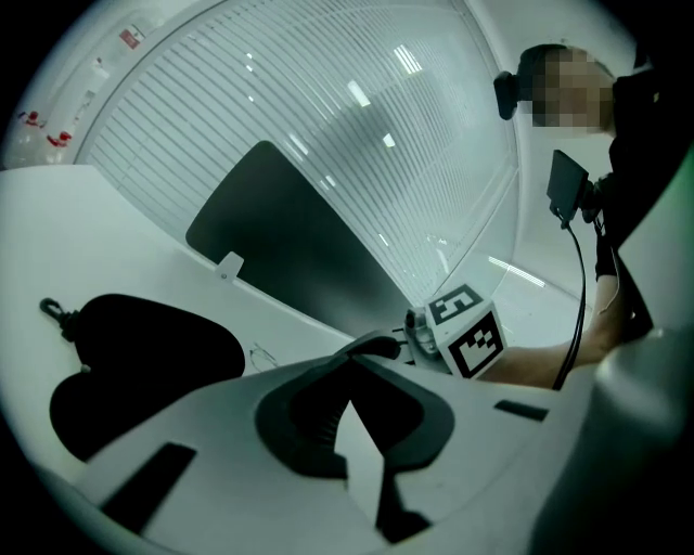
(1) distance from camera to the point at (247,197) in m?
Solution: about 0.238m
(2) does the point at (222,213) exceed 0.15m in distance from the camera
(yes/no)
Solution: yes
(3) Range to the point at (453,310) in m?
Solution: about 0.137m
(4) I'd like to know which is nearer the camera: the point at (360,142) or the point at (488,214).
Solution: the point at (360,142)
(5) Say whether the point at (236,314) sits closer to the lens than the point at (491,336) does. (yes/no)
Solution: no
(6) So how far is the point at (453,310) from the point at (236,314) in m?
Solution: about 0.297m
